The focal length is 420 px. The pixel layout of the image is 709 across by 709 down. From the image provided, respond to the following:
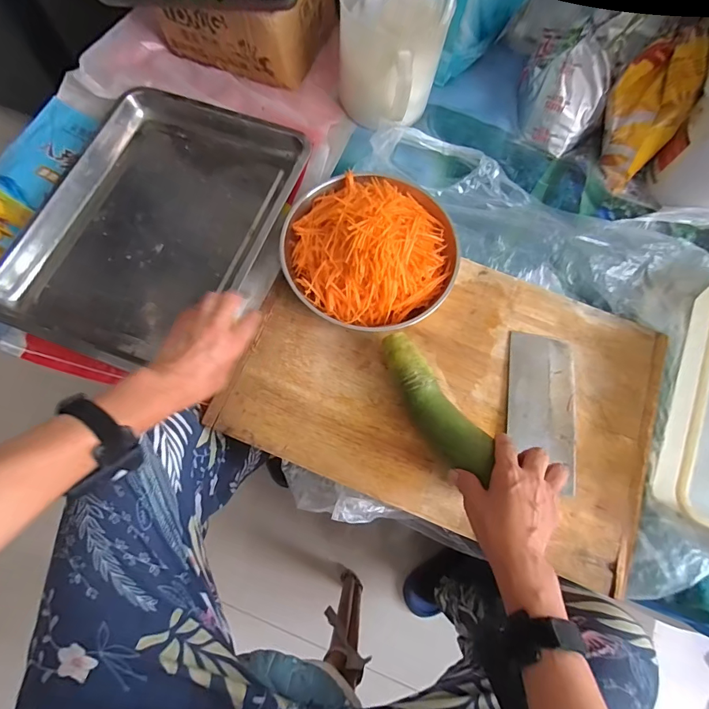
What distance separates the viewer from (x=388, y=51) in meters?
0.61

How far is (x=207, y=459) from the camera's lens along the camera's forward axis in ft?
1.80

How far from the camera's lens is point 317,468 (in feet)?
1.77

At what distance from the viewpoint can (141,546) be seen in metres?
0.41

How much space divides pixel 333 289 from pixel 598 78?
0.53 m

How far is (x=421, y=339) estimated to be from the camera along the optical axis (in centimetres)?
59.4

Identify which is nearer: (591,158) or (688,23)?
(688,23)

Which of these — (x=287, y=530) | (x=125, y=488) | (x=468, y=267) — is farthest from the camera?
(x=287, y=530)

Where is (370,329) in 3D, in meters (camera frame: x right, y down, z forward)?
(0.022, -0.034, 0.567)

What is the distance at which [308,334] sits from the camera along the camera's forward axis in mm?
593

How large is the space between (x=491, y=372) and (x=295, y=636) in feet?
2.21

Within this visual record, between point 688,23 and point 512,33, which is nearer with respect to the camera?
point 688,23

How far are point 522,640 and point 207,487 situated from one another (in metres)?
0.40

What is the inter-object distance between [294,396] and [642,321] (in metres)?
0.52

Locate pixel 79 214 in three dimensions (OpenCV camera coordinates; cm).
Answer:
(-43.1, -21.9, 65.9)

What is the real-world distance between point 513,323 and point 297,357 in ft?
1.03

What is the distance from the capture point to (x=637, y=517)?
53.2cm

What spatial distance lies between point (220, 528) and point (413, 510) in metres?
0.96

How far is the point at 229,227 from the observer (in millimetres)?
646

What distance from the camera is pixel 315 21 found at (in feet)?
2.37

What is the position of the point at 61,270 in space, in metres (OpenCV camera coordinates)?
(-0.436, -0.125, 0.624)

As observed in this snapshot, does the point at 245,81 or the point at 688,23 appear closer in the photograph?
the point at 688,23

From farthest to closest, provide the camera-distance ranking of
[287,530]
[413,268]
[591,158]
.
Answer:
[287,530] → [591,158] → [413,268]
